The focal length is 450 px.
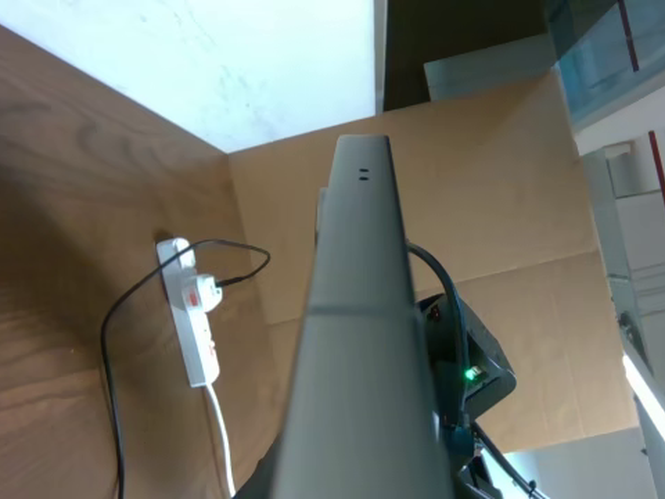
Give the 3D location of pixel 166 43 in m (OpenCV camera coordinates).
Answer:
(-0.183, -0.229, 0.514)

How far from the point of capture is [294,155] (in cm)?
105.7

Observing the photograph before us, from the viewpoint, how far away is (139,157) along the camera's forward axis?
647 millimetres

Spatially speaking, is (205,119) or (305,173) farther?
(305,173)

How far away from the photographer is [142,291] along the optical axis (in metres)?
0.573

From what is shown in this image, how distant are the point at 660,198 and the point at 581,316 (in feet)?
9.158

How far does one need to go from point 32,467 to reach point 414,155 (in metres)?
0.860

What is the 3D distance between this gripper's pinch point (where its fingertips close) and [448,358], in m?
0.160

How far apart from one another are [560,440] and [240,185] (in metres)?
0.948

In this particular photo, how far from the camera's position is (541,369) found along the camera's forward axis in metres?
0.994

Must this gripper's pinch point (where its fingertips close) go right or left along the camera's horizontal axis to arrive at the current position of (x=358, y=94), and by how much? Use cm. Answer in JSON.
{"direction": "right", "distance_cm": 4.1}

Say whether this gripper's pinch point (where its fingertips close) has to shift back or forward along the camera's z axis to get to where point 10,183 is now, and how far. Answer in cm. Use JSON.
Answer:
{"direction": "forward", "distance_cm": 31.1}

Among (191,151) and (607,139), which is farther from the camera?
(607,139)

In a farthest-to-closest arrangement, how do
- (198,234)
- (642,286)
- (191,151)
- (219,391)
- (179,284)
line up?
(642,286), (191,151), (198,234), (219,391), (179,284)

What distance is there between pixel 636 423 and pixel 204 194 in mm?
1065

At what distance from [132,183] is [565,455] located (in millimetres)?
3977

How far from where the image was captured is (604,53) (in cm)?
268.5

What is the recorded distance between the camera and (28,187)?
0.425 metres

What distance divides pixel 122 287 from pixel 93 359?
102 millimetres

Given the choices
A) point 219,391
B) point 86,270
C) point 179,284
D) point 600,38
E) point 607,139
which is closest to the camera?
point 86,270

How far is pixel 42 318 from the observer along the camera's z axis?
405 mm

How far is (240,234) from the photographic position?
104.1 cm

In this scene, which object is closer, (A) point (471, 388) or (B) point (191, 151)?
(A) point (471, 388)

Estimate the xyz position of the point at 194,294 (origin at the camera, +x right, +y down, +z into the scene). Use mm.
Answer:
(-183, 61, 619)

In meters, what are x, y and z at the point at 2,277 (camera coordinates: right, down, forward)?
(-0.260, 0.023, 0.373)

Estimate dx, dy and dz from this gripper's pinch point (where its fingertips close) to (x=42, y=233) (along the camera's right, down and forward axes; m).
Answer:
(-0.270, -0.048, 0.333)

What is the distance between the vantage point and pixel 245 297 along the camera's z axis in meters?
0.977
